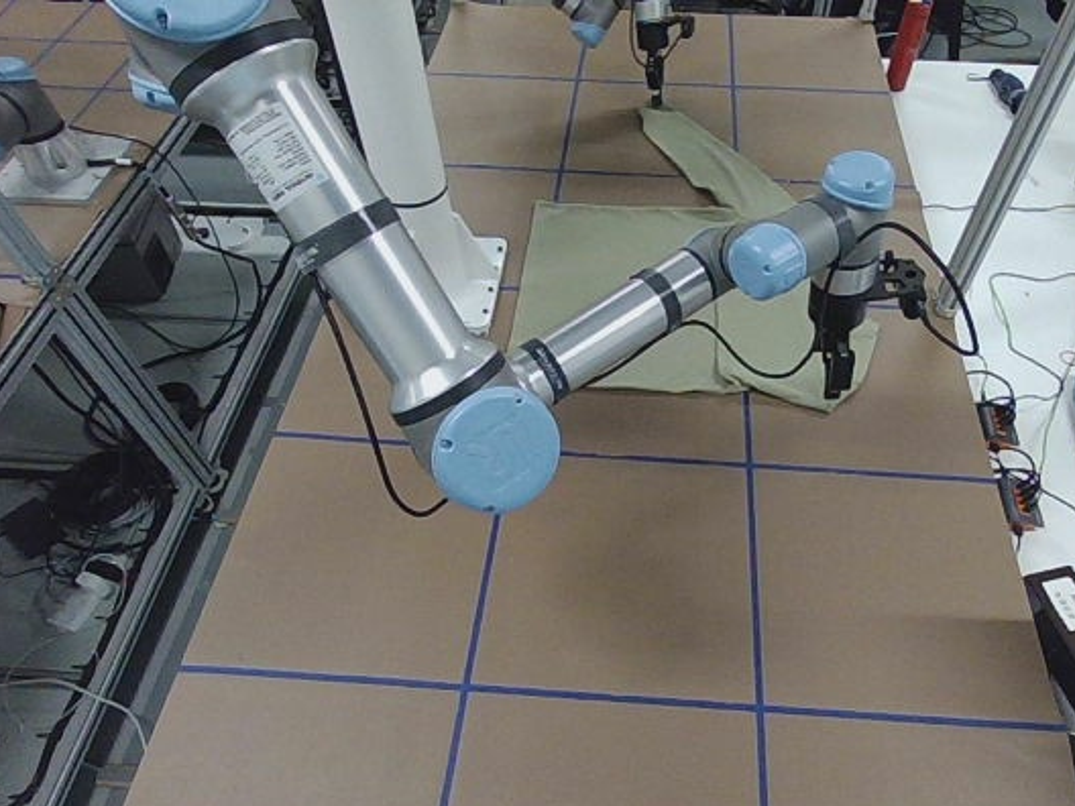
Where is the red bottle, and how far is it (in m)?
(909, 43), 2.009 m
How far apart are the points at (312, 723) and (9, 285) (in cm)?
120.9
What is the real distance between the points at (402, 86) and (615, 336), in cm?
58.6
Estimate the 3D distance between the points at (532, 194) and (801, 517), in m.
0.967
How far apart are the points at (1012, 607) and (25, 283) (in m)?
1.897
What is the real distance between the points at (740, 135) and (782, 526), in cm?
110.4
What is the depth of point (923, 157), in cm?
193.7
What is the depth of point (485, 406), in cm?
63.9
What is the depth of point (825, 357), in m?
0.964
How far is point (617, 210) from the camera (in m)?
1.625
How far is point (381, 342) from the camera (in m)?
0.637
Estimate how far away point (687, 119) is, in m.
1.848
